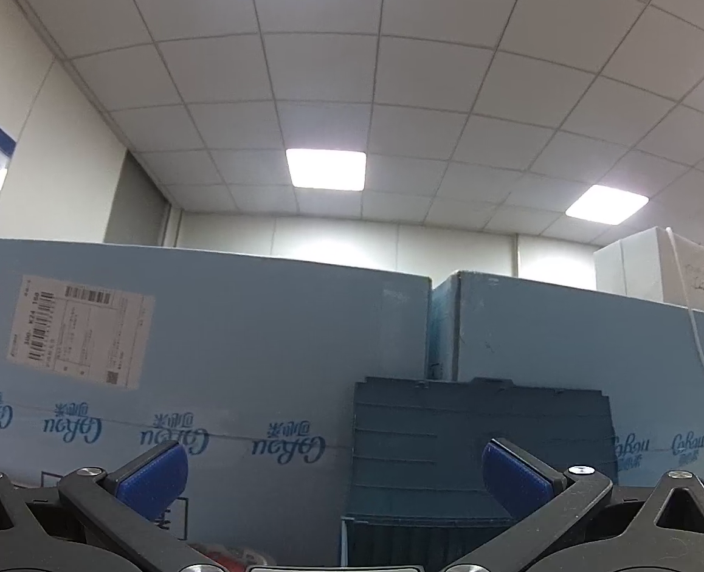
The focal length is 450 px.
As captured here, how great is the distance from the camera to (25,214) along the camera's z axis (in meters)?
2.016

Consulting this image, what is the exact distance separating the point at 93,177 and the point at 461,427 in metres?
3.138

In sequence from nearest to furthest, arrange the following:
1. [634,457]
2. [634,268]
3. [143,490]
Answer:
[143,490], [634,457], [634,268]

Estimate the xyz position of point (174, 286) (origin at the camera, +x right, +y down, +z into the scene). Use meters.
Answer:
(-0.131, -0.001, 0.318)

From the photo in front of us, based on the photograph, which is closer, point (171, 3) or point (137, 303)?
point (137, 303)

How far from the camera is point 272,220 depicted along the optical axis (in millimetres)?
4270

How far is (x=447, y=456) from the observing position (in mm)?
276

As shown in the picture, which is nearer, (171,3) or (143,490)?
(143,490)

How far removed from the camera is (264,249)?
4.176 m

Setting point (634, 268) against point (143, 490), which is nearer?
point (143, 490)

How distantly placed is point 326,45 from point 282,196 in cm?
191.7

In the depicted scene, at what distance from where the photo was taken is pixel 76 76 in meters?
2.211

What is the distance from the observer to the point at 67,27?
5.844ft

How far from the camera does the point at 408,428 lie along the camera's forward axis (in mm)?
286

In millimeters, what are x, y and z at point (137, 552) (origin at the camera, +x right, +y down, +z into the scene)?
(-37, 45, 61)

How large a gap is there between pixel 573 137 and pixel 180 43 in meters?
2.375

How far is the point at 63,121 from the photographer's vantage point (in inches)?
87.99

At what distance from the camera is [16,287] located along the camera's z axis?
29.5 centimetres

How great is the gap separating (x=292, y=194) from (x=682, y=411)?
373.2cm

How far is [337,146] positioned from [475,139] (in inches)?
36.97

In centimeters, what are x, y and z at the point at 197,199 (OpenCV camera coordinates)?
(-142.4, -83.0, 400.8)

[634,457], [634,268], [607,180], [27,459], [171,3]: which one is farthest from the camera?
[607,180]

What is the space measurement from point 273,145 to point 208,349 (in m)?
3.004
